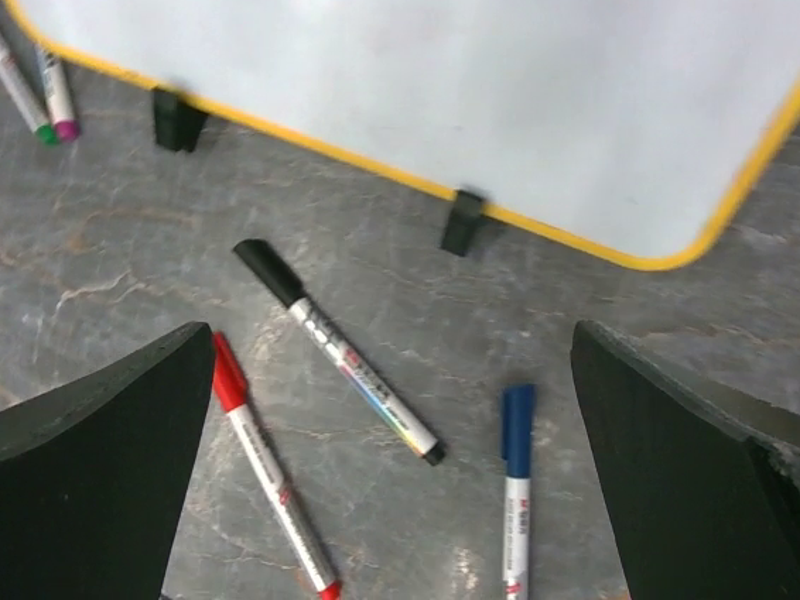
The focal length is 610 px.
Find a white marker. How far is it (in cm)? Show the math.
Position in the image: (65, 126)
Edges: (45, 49), (69, 139)
Size in the image = √((69 − 45)² + (139 − 49)²) = 93 px
Physical size ≈ 5.2 cm
Depth = focal length × physical size / size in the image = 610 × 5.2 / 93 = 34.1 cm
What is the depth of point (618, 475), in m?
0.12
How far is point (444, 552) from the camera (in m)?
0.28
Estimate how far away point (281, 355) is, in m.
0.30
